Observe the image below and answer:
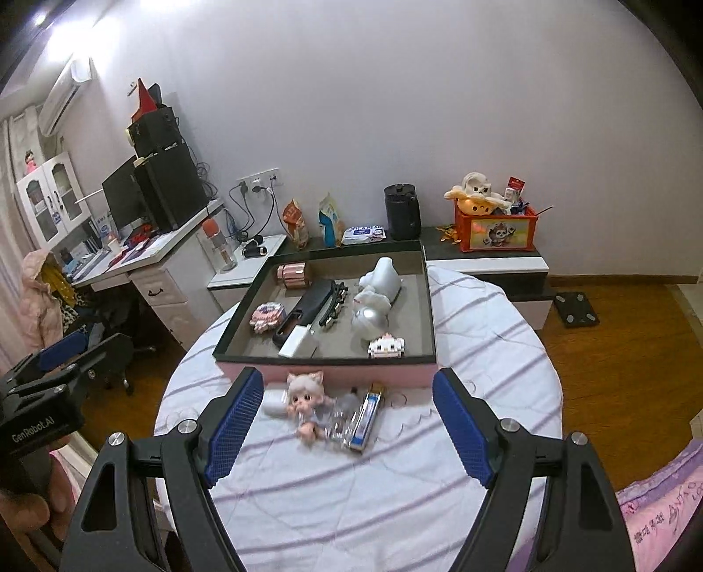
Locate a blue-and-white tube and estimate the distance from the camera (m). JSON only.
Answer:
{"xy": [367, 416], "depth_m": 0.266}

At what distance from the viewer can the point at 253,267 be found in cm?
117.4

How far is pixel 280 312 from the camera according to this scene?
0.412 m

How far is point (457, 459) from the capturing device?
0.721 feet

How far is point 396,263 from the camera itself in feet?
1.488

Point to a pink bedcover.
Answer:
(658,518)

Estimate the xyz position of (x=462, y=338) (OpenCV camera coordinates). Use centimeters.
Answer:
(15.2, 4.8, 33.0)

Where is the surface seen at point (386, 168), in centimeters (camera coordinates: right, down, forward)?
(17.2, -57.2, 105.7)

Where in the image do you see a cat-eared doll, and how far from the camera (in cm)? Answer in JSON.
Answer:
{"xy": [307, 404], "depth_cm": 27.2}

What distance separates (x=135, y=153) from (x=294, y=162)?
84.5 cm

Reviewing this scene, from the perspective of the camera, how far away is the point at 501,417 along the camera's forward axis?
238mm

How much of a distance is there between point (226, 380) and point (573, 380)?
127.3cm

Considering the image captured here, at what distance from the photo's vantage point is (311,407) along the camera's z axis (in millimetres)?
273

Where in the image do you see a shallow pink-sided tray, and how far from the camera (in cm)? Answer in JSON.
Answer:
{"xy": [334, 372], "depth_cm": 29.5}

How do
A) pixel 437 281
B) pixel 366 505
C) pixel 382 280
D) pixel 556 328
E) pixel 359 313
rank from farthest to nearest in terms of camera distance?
1. pixel 556 328
2. pixel 437 281
3. pixel 382 280
4. pixel 359 313
5. pixel 366 505

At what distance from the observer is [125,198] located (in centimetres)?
112.8

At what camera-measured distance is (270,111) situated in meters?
0.942

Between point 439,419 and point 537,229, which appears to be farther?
point 537,229

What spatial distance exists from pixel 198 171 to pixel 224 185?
0.183 meters

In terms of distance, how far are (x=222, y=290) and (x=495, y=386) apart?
1172mm

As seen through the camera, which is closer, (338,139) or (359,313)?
(359,313)
